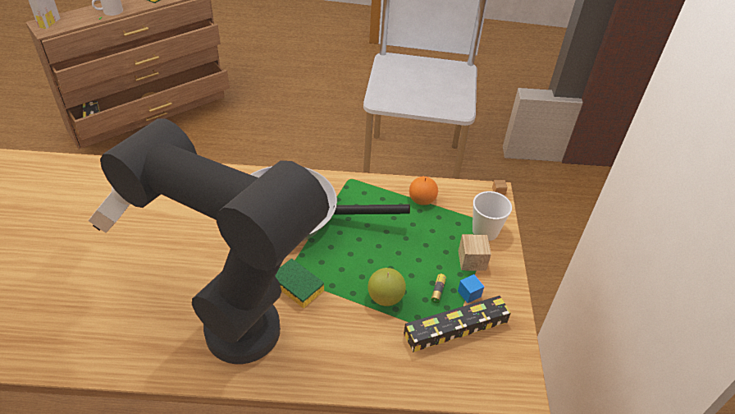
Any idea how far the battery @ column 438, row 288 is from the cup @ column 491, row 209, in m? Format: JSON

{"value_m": 0.26}

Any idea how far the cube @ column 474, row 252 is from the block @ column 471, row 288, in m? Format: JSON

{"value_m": 0.08}

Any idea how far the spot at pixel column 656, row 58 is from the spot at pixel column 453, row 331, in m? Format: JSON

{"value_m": 1.86}

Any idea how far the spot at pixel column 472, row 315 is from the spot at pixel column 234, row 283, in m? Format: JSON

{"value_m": 0.49}

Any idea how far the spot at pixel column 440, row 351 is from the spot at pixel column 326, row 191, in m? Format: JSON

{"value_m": 0.47}

